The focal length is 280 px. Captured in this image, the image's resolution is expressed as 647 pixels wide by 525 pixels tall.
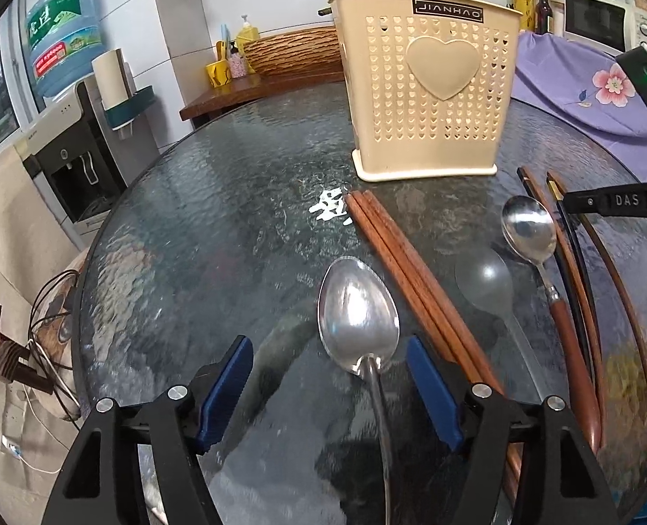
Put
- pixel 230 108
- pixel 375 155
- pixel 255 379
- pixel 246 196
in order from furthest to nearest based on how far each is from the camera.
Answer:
1. pixel 230 108
2. pixel 246 196
3. pixel 375 155
4. pixel 255 379

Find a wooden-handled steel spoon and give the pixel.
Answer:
(529,232)

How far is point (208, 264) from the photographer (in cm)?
18.5

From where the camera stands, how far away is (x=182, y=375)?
0.13m

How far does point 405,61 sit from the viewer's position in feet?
0.47

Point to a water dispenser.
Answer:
[76,160]

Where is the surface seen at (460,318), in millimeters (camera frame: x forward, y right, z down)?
(125, 69, 28)

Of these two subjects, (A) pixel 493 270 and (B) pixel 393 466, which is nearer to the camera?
(B) pixel 393 466

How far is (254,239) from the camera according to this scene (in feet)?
0.64

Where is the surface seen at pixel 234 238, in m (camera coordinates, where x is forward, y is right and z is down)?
(0.199, -0.067, -0.018)

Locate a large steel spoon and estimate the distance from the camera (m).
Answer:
[358, 313], 0.119 m

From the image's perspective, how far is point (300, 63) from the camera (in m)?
0.65

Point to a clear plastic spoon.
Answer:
(485, 282)

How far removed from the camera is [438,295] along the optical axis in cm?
13.6

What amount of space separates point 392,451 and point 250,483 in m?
0.06

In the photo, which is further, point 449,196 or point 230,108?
point 230,108

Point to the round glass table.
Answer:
(224, 214)

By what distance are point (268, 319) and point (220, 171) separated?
21.1 centimetres

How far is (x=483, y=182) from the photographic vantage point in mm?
207

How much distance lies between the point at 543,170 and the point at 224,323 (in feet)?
1.09

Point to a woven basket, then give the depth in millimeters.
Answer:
[296, 53], 618 millimeters

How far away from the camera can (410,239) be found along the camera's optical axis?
173 millimetres

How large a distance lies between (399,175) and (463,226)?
0.234 feet
